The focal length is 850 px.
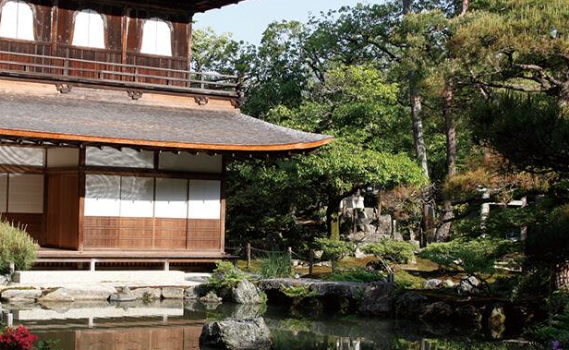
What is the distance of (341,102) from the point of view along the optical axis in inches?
1015

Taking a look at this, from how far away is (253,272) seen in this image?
18.8 m

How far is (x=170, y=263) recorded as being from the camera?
1855 centimetres

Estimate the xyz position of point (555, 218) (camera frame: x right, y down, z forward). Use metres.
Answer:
(2.16, 0.34, 7.12)

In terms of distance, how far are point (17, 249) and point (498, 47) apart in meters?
8.78

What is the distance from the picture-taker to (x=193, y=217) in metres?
18.9

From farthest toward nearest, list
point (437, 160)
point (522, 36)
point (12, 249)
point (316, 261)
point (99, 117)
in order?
point (437, 160) > point (316, 261) > point (99, 117) > point (522, 36) > point (12, 249)

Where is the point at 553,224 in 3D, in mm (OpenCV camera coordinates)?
(2013, 370, 6693)

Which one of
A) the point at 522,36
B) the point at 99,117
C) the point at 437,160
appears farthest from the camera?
the point at 437,160

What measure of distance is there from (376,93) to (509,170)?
1745 cm

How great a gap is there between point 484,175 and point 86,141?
733cm

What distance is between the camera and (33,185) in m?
18.6

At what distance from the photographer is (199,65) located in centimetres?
3152

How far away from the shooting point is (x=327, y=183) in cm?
2286

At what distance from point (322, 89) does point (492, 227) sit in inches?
568

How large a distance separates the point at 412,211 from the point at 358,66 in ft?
16.3

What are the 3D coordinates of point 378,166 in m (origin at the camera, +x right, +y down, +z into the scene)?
(2.39, -0.22, 22.41)

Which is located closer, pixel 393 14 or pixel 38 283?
pixel 38 283

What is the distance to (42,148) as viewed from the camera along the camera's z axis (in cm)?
1840

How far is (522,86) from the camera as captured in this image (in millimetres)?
16161

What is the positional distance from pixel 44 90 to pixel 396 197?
983cm

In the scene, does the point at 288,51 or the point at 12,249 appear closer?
the point at 12,249

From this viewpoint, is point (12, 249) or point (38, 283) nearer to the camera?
point (12, 249)
